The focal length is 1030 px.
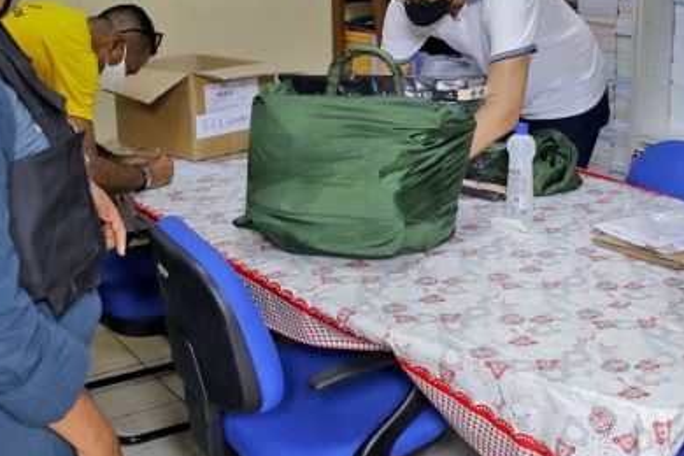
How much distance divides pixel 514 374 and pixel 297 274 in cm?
59

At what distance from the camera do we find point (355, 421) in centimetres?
198

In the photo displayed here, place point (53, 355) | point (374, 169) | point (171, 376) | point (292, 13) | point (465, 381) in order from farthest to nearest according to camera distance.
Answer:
point (292, 13), point (171, 376), point (374, 169), point (465, 381), point (53, 355)

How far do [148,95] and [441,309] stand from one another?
1.42 metres

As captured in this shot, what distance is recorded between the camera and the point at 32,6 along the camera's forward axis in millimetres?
2638

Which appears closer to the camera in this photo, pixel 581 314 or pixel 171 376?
pixel 581 314

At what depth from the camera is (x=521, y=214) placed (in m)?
2.37

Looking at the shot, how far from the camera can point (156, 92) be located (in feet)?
9.73

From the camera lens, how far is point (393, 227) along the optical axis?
206cm

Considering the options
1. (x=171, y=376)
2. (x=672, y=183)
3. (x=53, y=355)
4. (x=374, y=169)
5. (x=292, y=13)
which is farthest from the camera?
(x=292, y=13)

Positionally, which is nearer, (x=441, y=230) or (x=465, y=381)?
(x=465, y=381)

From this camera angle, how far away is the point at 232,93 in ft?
9.97

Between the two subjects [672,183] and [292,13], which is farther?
[292,13]

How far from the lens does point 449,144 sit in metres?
2.09

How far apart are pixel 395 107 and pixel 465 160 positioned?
9.2 inches

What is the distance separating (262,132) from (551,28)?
1.30 metres

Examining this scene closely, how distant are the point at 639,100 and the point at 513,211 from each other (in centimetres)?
142

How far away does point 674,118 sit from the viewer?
3644 mm

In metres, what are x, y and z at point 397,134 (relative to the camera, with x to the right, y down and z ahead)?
(0.11, -0.19, 2.03)

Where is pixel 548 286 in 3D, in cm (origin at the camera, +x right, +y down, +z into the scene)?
(40, 11, 199)

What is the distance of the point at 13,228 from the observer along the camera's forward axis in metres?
1.34

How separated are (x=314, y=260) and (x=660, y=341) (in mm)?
741

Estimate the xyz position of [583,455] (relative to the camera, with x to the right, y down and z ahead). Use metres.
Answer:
(0.37, 0.34, 1.55)
